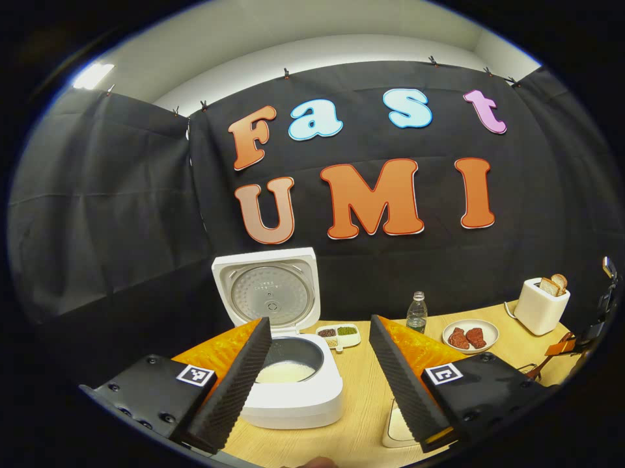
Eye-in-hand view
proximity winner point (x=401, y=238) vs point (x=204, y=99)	point (x=401, y=238)
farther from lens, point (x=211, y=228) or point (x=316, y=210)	point (x=211, y=228)
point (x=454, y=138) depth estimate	570 mm
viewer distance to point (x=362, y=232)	772 mm
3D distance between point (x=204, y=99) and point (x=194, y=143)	415 mm
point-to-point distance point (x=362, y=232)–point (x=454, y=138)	567 mm
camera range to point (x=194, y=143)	1032 mm
